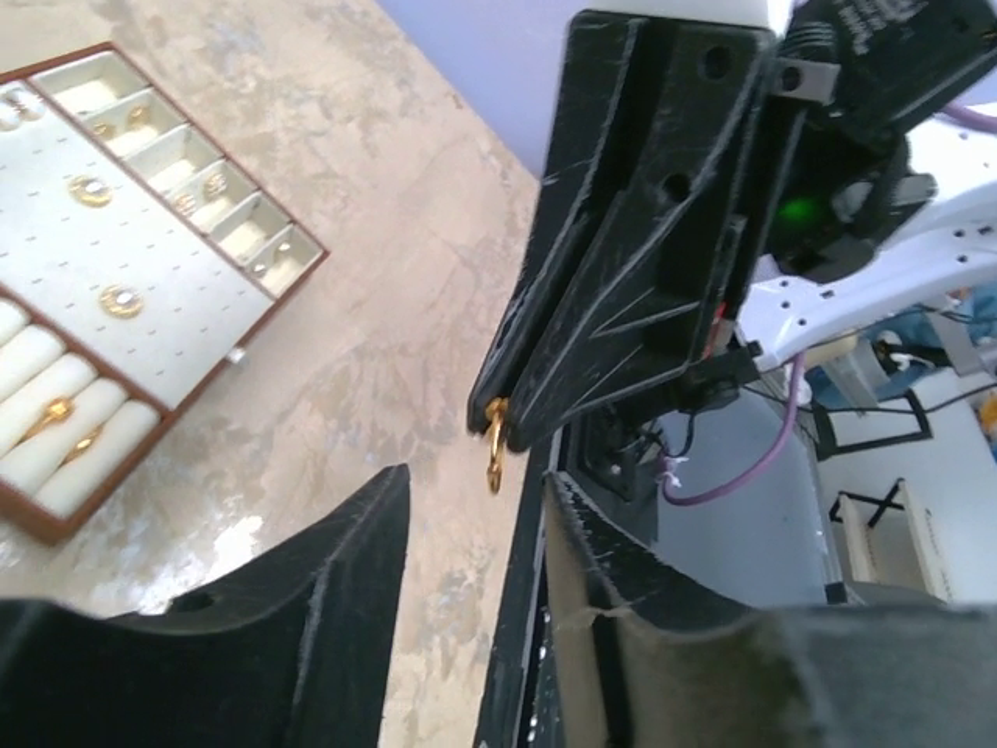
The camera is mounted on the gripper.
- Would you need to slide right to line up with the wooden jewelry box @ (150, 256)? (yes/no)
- No
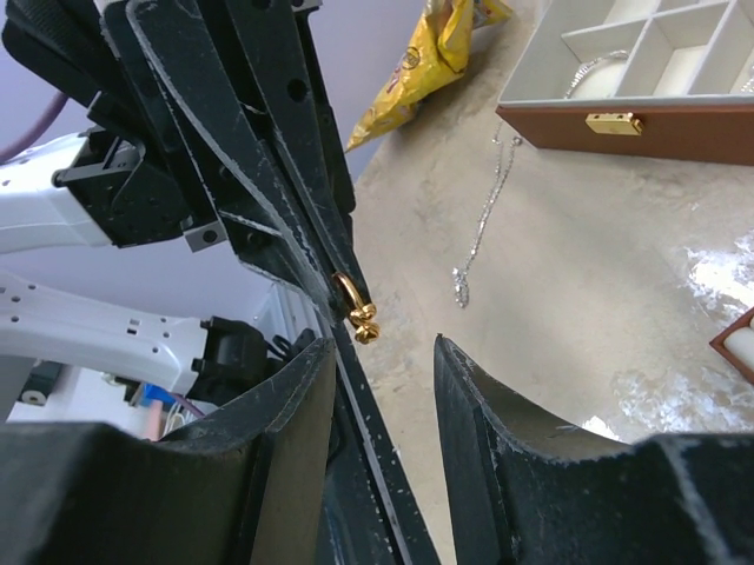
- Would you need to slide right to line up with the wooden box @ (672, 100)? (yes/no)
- Yes
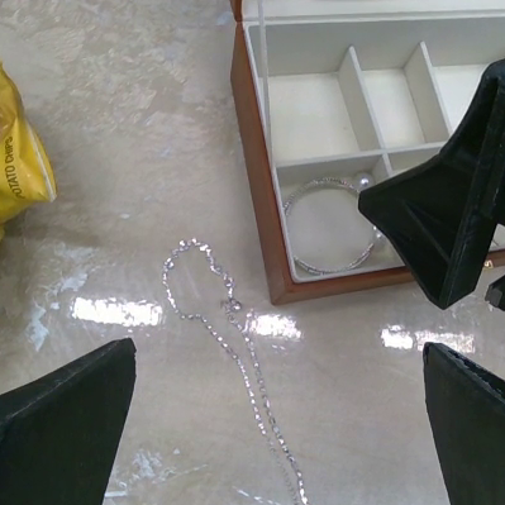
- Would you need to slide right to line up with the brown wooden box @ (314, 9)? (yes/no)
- Yes
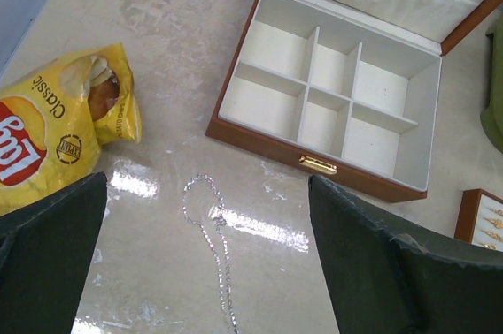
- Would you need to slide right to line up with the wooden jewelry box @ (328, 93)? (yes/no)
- Yes
